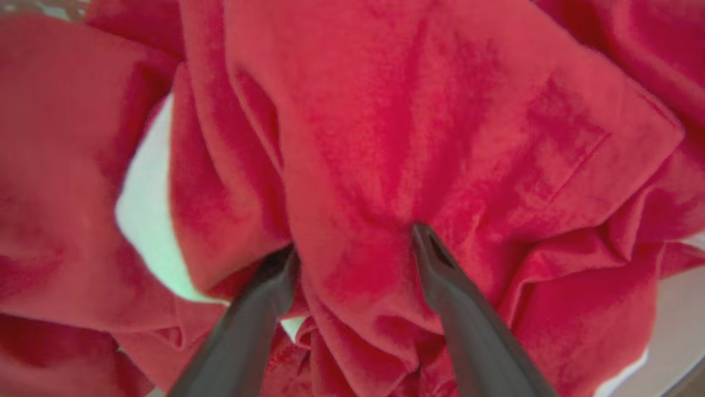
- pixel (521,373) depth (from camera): 2.1 inches
